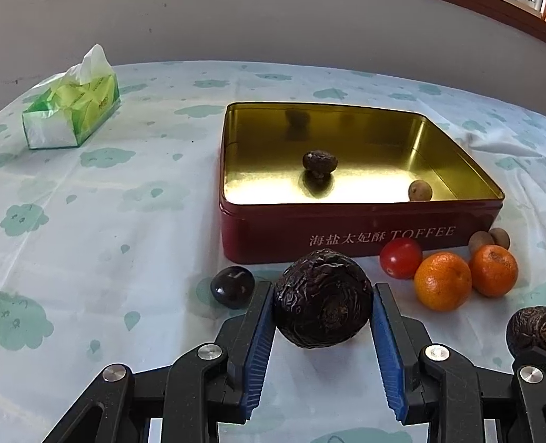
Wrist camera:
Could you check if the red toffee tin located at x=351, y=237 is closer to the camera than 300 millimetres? Yes
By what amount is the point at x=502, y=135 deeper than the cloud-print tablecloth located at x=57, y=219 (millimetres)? 206
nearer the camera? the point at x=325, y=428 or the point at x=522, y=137 point at x=325, y=428
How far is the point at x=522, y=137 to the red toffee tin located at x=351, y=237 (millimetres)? 535
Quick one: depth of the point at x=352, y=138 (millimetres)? 369
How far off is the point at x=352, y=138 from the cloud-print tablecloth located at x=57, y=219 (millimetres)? 331
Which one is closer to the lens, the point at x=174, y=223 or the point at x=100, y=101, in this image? point at x=174, y=223
